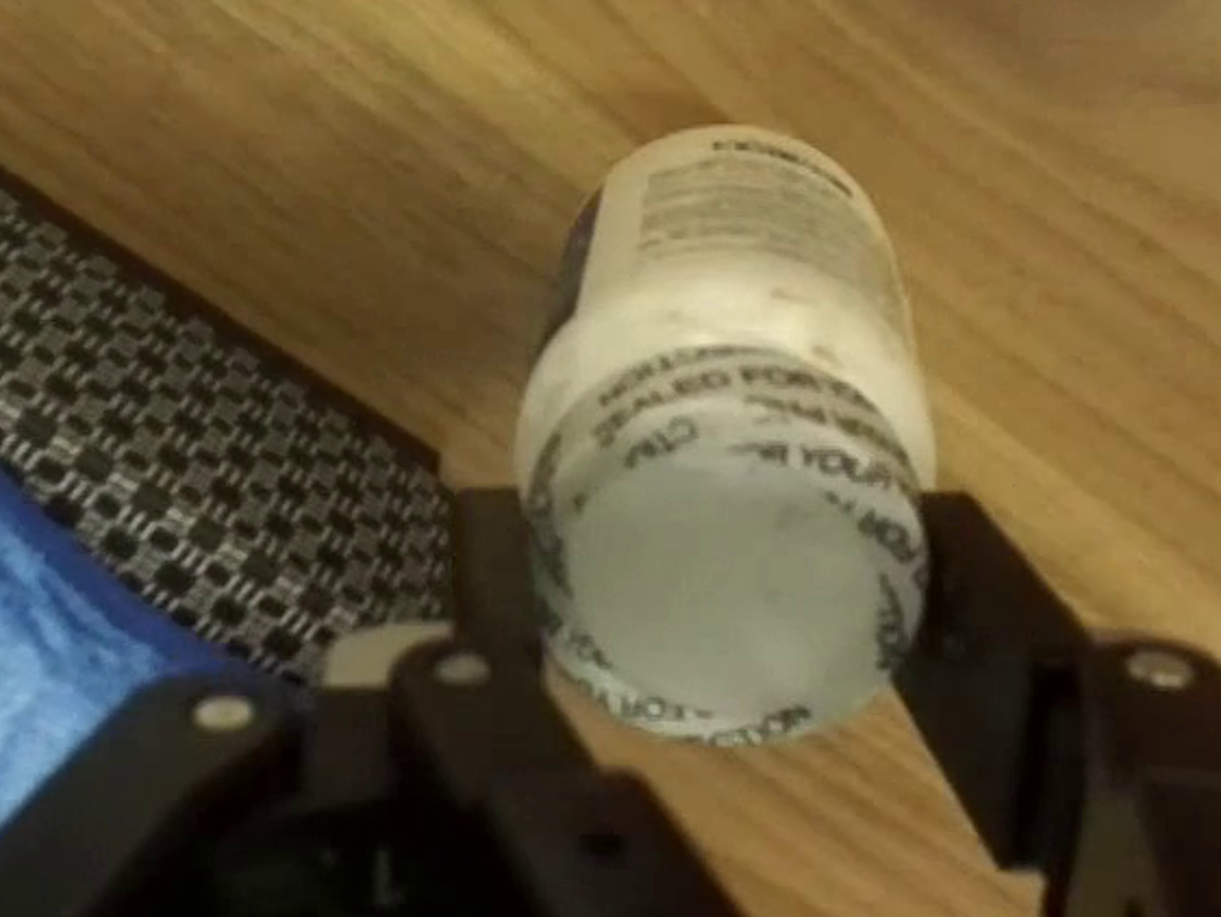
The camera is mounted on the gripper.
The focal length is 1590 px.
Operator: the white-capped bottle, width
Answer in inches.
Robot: 1.7
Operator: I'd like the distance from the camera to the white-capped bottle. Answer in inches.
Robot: 5.9
